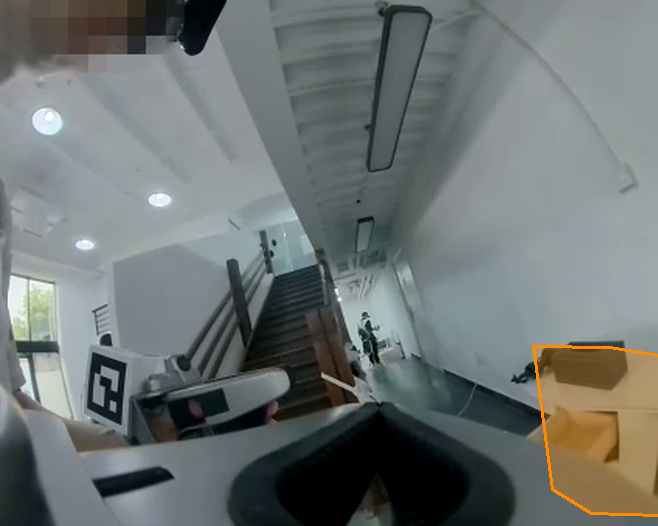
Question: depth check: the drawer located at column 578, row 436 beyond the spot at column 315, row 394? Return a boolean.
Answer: False

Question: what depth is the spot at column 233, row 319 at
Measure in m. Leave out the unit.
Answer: 3.3

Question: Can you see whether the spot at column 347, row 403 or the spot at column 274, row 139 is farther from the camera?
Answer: spot at column 274, row 139

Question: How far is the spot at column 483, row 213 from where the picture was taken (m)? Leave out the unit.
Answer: 1.4

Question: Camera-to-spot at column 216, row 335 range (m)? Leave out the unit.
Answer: 2.7

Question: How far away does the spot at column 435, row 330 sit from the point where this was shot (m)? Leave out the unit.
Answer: 3.1

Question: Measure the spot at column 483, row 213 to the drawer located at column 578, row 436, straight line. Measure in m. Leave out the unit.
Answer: 1.5

